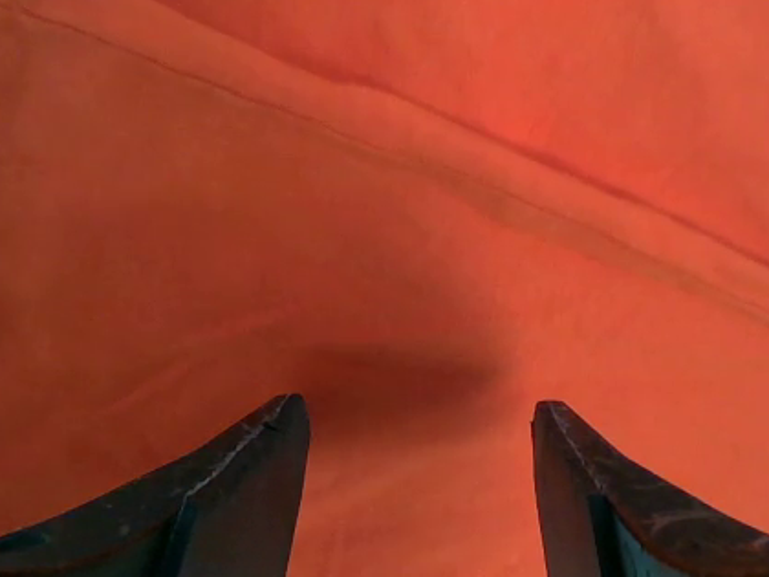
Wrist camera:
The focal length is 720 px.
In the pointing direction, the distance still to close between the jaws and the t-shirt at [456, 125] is 4.4cm.
